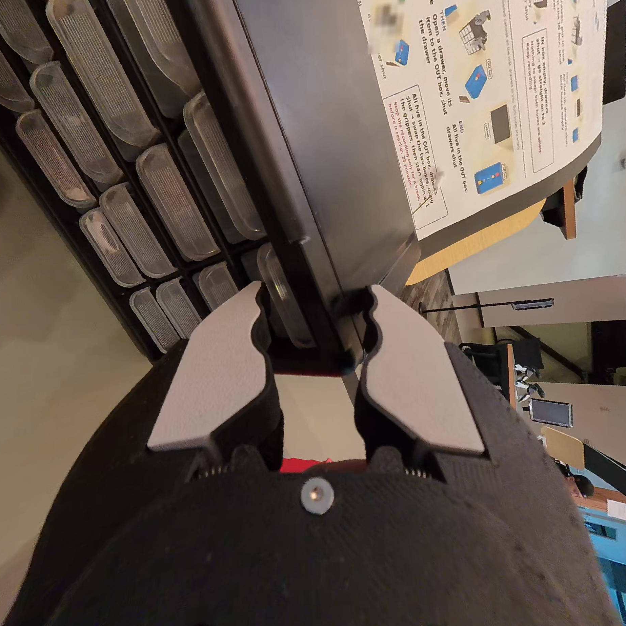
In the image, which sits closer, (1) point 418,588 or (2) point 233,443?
(1) point 418,588

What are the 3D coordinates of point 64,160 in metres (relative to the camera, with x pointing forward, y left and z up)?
(0.174, 0.157, 0.097)

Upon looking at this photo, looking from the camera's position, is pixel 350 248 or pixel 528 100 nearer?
pixel 350 248

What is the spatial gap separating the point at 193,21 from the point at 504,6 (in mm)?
328

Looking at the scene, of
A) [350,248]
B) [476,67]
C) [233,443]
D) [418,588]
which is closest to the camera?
[418,588]

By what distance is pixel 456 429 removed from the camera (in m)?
0.065

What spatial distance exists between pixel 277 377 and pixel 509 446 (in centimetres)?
33.8

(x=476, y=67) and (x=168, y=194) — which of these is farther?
(x=476, y=67)

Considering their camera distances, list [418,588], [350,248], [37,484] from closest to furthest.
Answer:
[418,588] < [350,248] < [37,484]

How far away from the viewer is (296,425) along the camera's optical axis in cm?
39.9

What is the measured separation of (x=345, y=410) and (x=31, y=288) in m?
0.449

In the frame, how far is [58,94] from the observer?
0.462ft

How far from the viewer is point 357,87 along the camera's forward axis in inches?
6.24

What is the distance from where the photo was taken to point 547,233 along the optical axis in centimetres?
353.7

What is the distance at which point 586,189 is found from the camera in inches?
126.10

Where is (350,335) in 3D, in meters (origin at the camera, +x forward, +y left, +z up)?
(0.124, -0.017, -0.010)

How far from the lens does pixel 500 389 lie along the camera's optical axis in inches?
85.53

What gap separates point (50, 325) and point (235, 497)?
239mm

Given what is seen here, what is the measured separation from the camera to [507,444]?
6.2 centimetres

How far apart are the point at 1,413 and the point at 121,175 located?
0.573ft

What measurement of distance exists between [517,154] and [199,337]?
37.6cm

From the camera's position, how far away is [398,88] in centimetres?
24.8

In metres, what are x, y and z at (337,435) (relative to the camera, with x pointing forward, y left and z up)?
(0.476, -0.043, -0.213)
